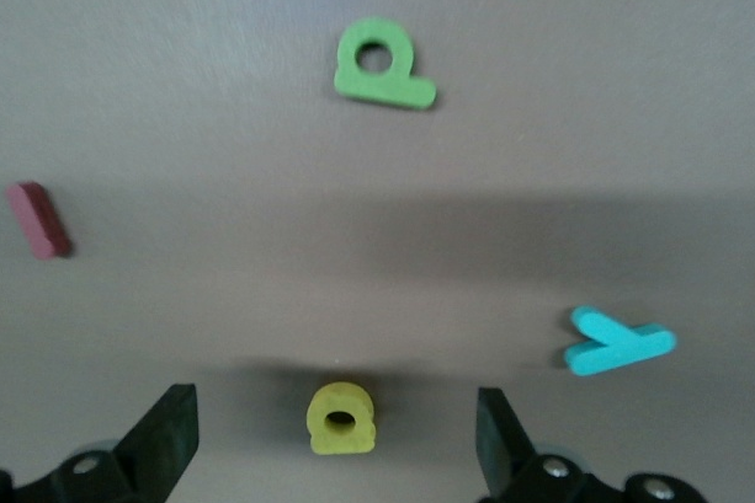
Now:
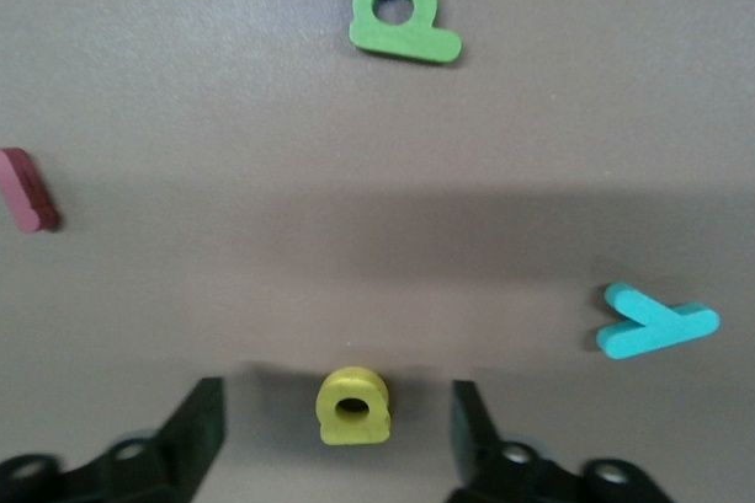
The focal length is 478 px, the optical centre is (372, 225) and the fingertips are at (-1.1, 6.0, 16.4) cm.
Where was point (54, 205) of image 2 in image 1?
[67, 235]
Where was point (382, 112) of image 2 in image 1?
[365, 150]
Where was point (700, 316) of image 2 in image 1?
[658, 337]
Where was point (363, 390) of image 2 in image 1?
[350, 404]
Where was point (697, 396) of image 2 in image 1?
[658, 408]
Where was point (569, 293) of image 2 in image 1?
[539, 314]
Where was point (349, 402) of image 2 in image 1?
[338, 415]
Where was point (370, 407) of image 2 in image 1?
[356, 420]
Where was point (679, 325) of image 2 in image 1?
[639, 345]
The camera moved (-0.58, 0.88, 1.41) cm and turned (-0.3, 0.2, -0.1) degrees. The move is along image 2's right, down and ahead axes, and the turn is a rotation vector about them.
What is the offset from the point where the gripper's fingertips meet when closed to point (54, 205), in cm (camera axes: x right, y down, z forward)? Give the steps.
Match in image 1: (67, 235)
Lens distortion: small
With the camera's turn undone = (67, 235) rotated by (0.3, -0.2, 0.1) degrees = (65, 232)
Disparity in y = 232 − 205 = 27 px
Pixels from centre = 232 − 225 = 7 px
Depth = (focal length × move down − pixels from centre × move ahead) ÷ disparity = (478 × 0.88 − 7 × 1.41) ÷ 27 = (420.64 − 9.87) ÷ 27 = 410.77 ÷ 27 = 15.2 cm
Right of the camera = (x − centre x) × depth ÷ focal length = (54 − 372) × 15.2 ÷ 478 = -10.1 cm
Down from the camera = (y − centre y) × depth ÷ focal length = (205 − 225) × 15.2 ÷ 478 = -0.6 cm
From the fingertips = (right, down, depth) − fingertips = (-10.1, -0.6, 15.2) − (-1.1, 6.0, 16.4) = (-9.0, -6.6, -1.2) cm
Between the fingers? no
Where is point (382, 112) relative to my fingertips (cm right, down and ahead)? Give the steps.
Match in image 1: (365, 150)
Lens distortion: small
With the camera's turn undone = (365, 150) rotated by (0.3, -0.2, 0.1) degrees = (363, 147)
Disparity in y = 147 − 112 = 35 px
Pixels from centre = 147 − 225 = -78 px
Depth = (focal length × move down − pixels from centre × move ahead) ÷ disparity = (478 × 0.88 − (-78) × 1.41) ÷ 35 = (420.64 − (-109.98)) ÷ 35 = 530.62 ÷ 35 = 15.2 cm
Right of the camera = (x − centre x) × depth ÷ focal length = (382 − 372) × 15.2 ÷ 478 = 0.3 cm
Down from the camera = (y − centre y) × depth ÷ focal length = (112 − 225) × 15.2 ÷ 478 = -3.6 cm
From the fingertips = (right, down, depth) − fingertips = (0.3, -3.6, 15.2) − (-1.1, 6.0, 16.4) = (1.4, -9.6, -1.2) cm
Between the fingers? no
